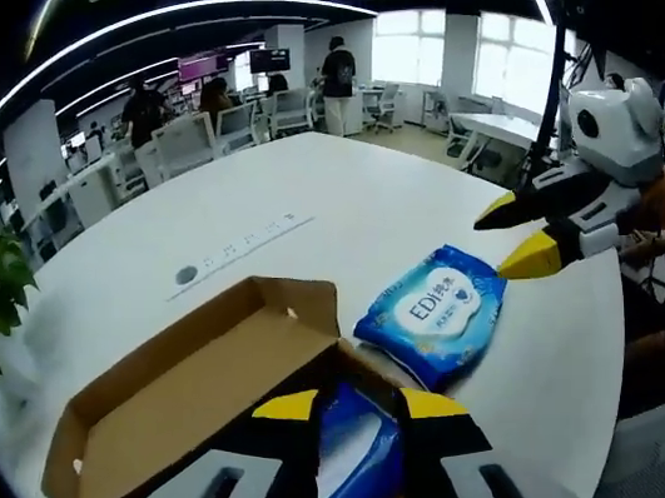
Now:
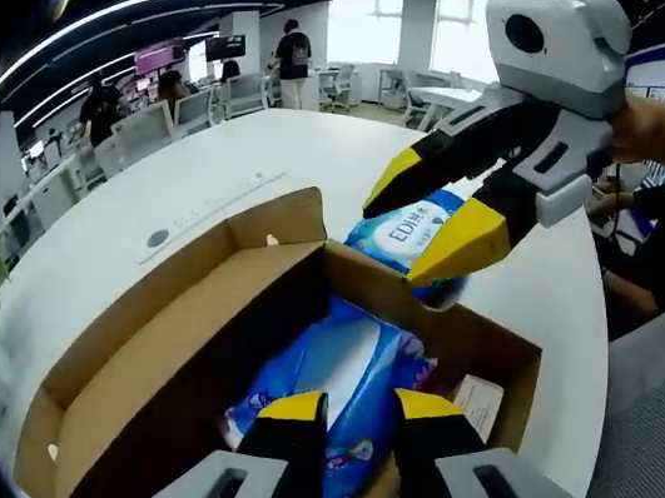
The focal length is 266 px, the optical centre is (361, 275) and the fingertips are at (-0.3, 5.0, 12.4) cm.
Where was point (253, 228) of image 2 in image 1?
[276, 294]
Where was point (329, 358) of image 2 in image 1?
[332, 439]
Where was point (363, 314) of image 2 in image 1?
[368, 404]
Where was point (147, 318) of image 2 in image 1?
[170, 364]
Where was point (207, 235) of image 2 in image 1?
[231, 291]
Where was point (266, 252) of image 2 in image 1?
[286, 323]
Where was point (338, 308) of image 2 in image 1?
[345, 395]
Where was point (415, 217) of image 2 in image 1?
[439, 289]
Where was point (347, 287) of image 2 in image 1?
[355, 379]
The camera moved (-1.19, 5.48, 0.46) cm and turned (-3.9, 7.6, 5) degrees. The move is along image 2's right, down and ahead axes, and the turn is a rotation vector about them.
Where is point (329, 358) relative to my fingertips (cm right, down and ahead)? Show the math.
Match in image 1: (332, 439)
Lens distortion: too large to triangulate
Estimated depth ≈ 14.5 cm
Right of the camera ≈ -1.8 cm
Down from the camera ≈ 4.7 cm
From the fingertips = (right, down, depth) - fingertips = (-1.8, 4.7, 14.5) - (-0.3, 5.0, 12.4) = (-1.5, -0.3, 2.1) cm
Between the fingers? no
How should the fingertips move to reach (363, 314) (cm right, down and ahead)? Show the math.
Match in image 1: (368, 404)
Lens distortion: too large to triangulate
Estimated depth ≈ 17.1 cm
Right of the camera = (x - centre x) * depth / focal length = (363 - 361) * 17.1 / 266 = 0.1 cm
Down from the camera = (y - centre y) * depth / focal length = (314 - 275) * 17.1 / 266 = 2.5 cm
From the fingertips = (right, down, depth) - fingertips = (0.1, 2.5, 17.1) - (-0.3, 5.0, 12.4) = (0.4, -2.5, 4.7) cm
Between the fingers? no
